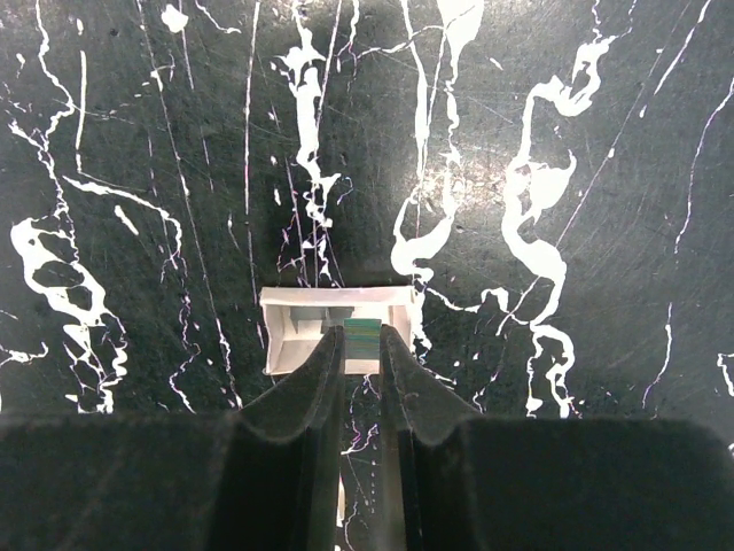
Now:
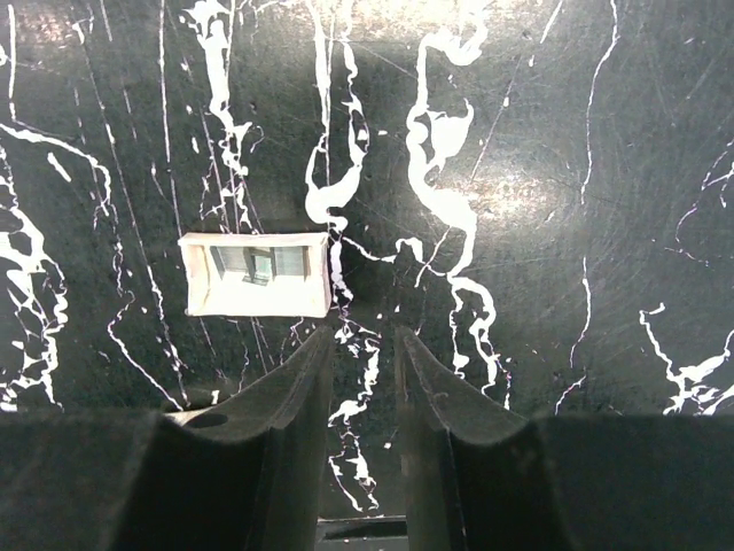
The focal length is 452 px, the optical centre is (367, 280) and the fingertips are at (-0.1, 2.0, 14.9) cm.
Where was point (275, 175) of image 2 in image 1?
[362, 227]
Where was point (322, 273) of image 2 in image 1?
[405, 327]
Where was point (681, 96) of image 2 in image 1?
out of view
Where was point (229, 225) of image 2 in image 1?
[308, 277]
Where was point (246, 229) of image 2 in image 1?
[325, 281]
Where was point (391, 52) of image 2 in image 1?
[497, 102]
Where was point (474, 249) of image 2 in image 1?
[560, 298]
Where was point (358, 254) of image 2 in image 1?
[441, 304]
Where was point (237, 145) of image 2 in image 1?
[323, 196]
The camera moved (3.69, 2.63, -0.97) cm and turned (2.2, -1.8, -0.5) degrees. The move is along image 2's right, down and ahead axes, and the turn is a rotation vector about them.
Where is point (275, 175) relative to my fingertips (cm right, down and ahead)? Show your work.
Same point in image 1: (362, 227)
Lens distortion: small
With the camera's turn undone = (362, 227) rotated by (-2.2, 1.8, 0.5) degrees = (377, 245)
Parallax in x = 377 - 275 = 102 px
Pixels from centre = 377 - 367 = 10 px
Depth = (focal length * move right - pixels from centre * move ahead) / parallax = (452 * 3.69 - 10 * (-0.97)) / 102 = (1667.88 - (-9.7)) / 102 = 1677.58 / 102 = 16.4 cm
Right of the camera = (x - centre x) * depth / focal length = (275 - 367) * 16.4 / 452 = -3.3 cm
Down from the camera = (y - centre y) * depth / focal length = (175 - 280) * 16.4 / 452 = -3.8 cm
From the fingertips = (right, down, depth) - fingertips = (-3.3, -3.8, 16.4) - (-0.1, 2.0, 14.9) = (-3.2, -5.8, 1.5) cm
Between the fingers? no
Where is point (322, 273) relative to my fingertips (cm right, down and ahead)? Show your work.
Same point in image 1: (405, 327)
Lens distortion: small
With the camera's turn undone = (405, 327) rotated by (-2.2, 1.8, 0.5) degrees = (419, 345)
Parallax in x = 419 - 322 = 97 px
Pixels from centre = 419 - 367 = 52 px
Depth = (focal length * move right - pixels from centre * move ahead) / parallax = (452 * 3.69 - 52 * (-0.97)) / 97 = (1667.88 - (-50.44)) / 97 = 1718.32 / 97 = 17.7 cm
Right of the camera = (x - centre x) * depth / focal length = (322 - 367) * 17.7 / 452 = -1.8 cm
Down from the camera = (y - centre y) * depth / focal length = (273 - 280) * 17.7 / 452 = -0.3 cm
From the fingertips = (right, down, depth) - fingertips = (-1.8, -0.3, 17.7) - (-0.1, 2.0, 14.9) = (-1.7, -2.3, 2.8) cm
Between the fingers? no
